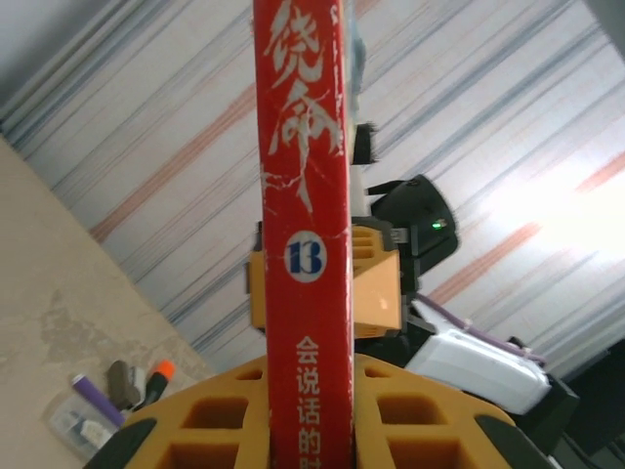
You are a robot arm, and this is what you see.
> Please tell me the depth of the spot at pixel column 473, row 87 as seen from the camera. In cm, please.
Looks like 71.9 cm.
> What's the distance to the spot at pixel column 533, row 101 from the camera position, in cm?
Close to 72.0 cm.
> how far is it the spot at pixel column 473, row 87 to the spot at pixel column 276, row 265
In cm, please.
Around 78.5 cm.
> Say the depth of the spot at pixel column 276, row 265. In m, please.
Close to 0.058 m.
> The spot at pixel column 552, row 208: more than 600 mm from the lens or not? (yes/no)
Yes
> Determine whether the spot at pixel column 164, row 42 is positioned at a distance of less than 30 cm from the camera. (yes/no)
No
